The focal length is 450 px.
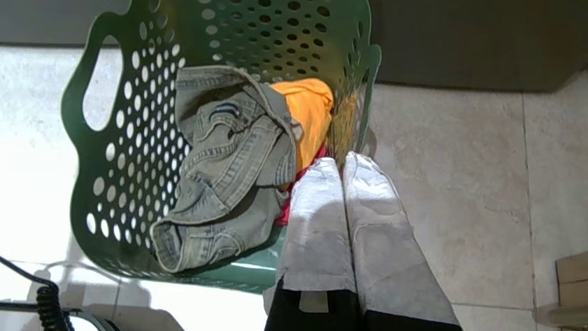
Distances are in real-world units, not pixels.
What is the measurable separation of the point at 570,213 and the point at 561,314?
0.821ft

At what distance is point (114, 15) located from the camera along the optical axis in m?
0.472

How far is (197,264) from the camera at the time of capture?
63.4 centimetres

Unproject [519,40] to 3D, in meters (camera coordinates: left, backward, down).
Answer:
(-0.333, -0.652, -0.184)

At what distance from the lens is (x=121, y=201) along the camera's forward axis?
0.545 m

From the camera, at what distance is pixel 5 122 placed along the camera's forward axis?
794 mm

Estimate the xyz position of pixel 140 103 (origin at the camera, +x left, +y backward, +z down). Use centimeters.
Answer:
(18.8, -55.8, -7.5)

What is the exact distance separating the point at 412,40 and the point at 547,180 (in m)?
0.385

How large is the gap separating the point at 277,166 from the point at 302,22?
19.8 centimetres

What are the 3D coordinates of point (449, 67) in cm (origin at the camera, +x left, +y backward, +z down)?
(-26.1, -74.4, -16.2)

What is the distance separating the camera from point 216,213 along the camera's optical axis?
2.100 ft

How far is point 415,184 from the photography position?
804 millimetres

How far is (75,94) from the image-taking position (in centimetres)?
43.0

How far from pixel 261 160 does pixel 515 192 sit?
48.6 cm

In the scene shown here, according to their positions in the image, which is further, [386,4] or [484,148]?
[484,148]

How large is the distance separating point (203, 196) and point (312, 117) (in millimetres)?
206

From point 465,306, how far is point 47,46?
2.846ft

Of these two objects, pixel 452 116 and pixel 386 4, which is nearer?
pixel 386 4

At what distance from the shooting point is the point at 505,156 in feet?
2.688

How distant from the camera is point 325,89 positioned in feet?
2.319

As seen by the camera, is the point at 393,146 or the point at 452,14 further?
the point at 393,146
